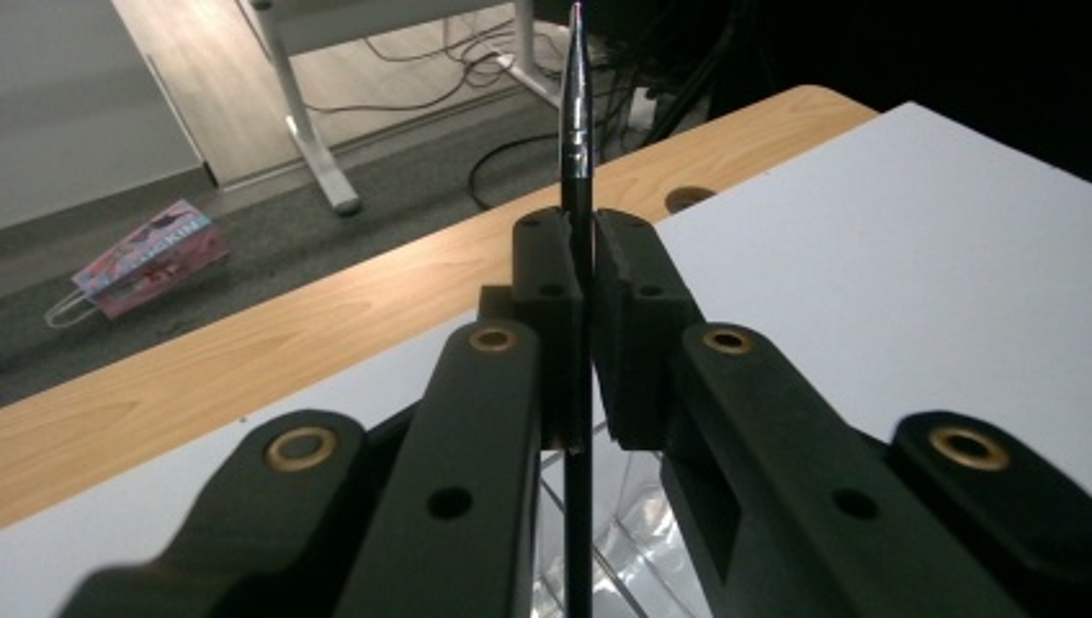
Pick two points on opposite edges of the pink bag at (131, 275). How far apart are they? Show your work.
Actual size ~ 13.1 cm
Opposite edges: (114, 246), (146, 299)
Size in the image = sqrt((146 - 114)**2 + (299 - 246)**2) = 62 px
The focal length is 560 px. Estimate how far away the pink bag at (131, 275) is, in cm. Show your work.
Depth = focal length * actual size / size in the image = 560 * 13.1 / 62 = 118.3 cm
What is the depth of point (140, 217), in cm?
140.1
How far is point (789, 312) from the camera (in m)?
0.345
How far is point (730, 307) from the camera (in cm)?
34.6
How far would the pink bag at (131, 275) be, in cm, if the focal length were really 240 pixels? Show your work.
Depth = focal length * actual size / size in the image = 240 * 13.1 / 62 = 50.7 cm
